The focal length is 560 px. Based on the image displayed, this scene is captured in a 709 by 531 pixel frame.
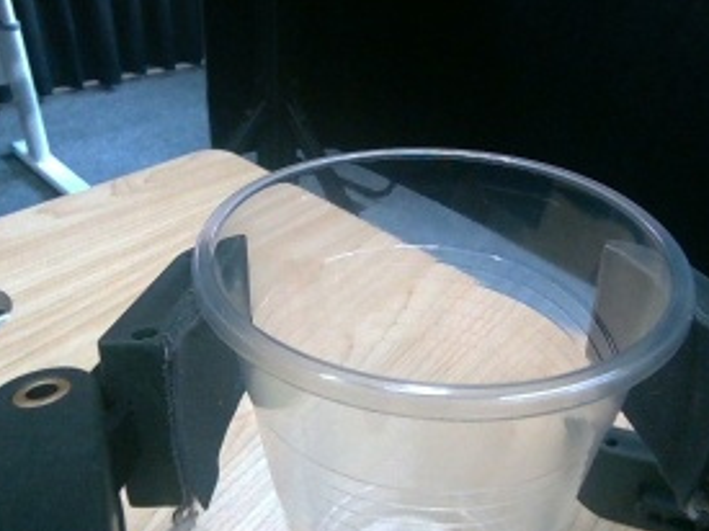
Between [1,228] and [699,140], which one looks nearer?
[1,228]

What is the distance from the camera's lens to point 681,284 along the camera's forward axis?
0.249ft

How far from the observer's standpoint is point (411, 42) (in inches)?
49.66

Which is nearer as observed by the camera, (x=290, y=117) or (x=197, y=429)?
(x=197, y=429)

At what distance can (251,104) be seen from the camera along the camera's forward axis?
1.41 metres

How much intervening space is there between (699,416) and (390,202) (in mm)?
78

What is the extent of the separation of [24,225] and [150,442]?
0.38 m

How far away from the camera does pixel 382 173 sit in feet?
0.42

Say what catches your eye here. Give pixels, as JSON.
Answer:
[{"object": "clear plastic cup", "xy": [431, 467]}]

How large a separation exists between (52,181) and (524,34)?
1244 mm

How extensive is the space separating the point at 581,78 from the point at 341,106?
679 millimetres

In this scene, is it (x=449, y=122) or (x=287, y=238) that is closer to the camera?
(x=287, y=238)

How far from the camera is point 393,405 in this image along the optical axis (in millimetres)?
62

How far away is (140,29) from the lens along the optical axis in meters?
2.13

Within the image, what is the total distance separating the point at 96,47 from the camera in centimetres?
205.3

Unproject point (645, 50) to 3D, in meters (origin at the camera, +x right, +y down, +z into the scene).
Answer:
(0.492, -0.363, 0.920)

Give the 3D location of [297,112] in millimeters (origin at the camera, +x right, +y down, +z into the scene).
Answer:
(-141, -384, 1396)

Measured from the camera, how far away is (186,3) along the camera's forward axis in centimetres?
227.3
